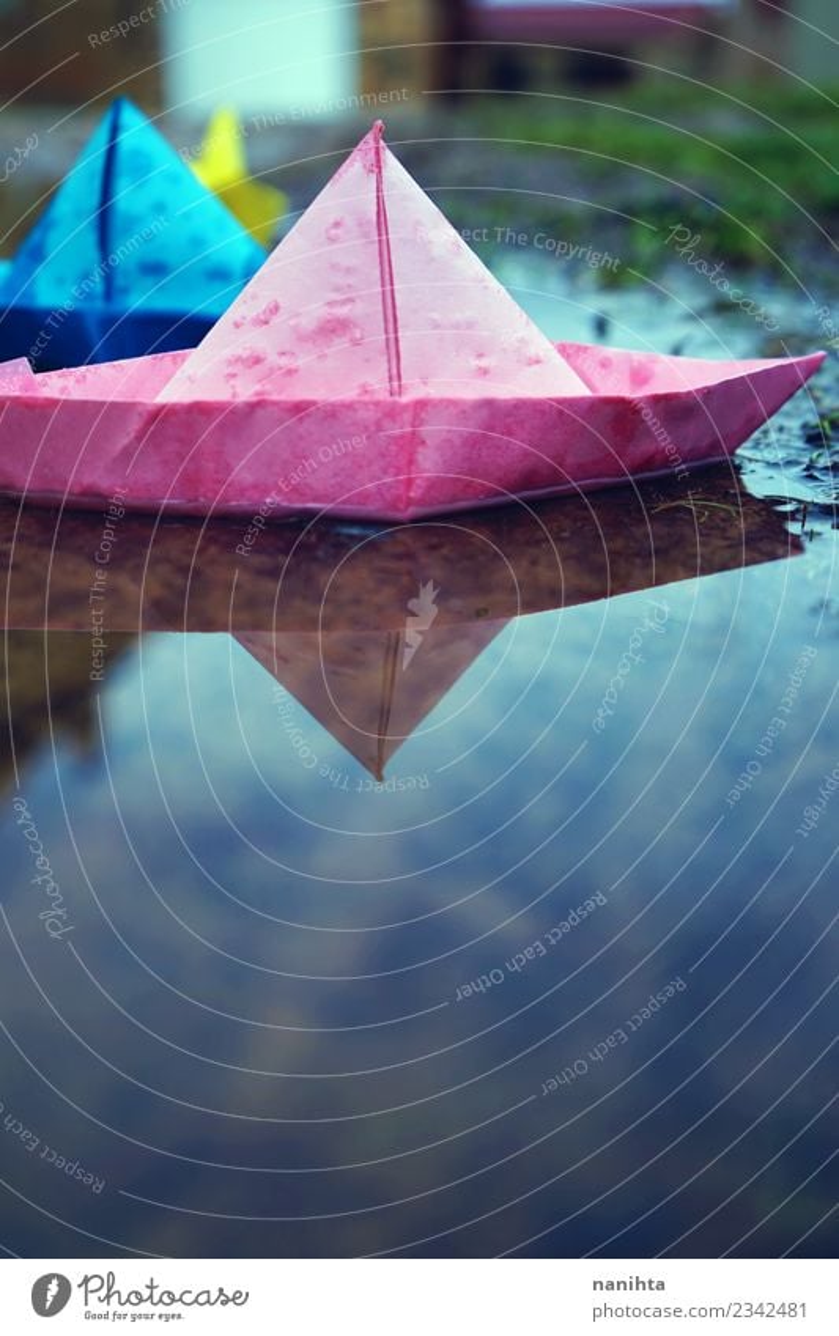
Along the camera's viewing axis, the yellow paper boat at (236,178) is 1.12 meters out.
